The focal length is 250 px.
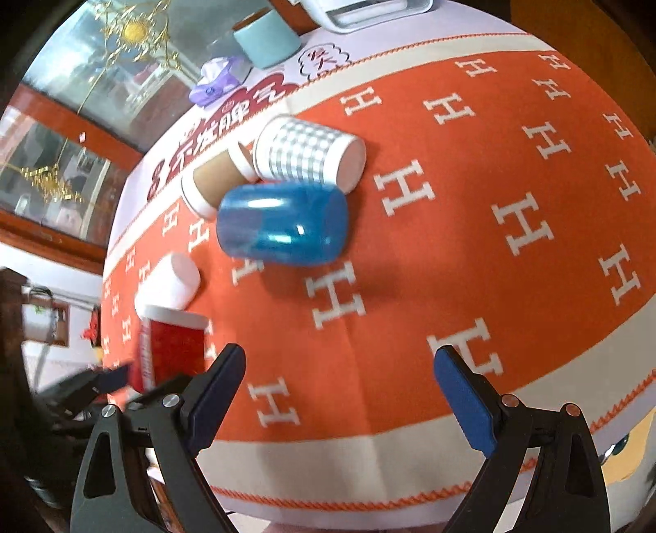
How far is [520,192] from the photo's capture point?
16.8 centimetres

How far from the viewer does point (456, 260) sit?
0.182m

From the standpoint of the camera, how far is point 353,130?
0.247 meters

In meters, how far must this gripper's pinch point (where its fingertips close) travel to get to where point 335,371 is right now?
0.079

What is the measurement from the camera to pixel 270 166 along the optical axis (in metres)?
0.208

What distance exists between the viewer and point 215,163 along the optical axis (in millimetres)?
238

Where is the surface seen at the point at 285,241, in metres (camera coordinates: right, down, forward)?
(-0.040, -0.030, 0.186)

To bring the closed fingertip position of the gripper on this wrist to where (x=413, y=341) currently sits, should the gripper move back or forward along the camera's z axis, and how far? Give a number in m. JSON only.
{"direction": "forward", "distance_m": 0.052}

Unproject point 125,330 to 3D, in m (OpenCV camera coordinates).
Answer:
(-0.427, 0.098, 0.362)

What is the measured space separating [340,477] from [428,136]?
1.099 ft

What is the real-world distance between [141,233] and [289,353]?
44.5 cm

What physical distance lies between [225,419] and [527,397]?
29.3cm

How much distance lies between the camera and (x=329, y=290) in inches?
8.51

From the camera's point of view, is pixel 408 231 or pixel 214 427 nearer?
pixel 214 427

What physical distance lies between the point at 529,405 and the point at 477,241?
139 millimetres

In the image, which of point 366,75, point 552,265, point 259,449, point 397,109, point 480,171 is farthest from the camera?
point 366,75

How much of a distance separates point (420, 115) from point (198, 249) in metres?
0.320

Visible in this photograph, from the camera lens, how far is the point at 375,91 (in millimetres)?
252

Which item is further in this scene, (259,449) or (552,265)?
(259,449)

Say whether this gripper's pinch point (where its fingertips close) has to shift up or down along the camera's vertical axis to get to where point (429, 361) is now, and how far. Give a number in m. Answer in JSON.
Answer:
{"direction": "down", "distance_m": 0.023}

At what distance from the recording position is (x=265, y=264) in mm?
249

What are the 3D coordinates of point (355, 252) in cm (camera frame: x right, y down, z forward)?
(1.5, -2.5, 21.4)

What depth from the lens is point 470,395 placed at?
77 millimetres

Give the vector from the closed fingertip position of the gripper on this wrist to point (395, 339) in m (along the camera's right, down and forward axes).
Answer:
(0.043, 0.008, 0.058)

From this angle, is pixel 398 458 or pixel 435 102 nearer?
pixel 398 458

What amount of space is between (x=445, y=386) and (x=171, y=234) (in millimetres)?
422

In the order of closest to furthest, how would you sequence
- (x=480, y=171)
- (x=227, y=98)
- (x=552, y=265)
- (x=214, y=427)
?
(x=214, y=427) → (x=552, y=265) → (x=480, y=171) → (x=227, y=98)
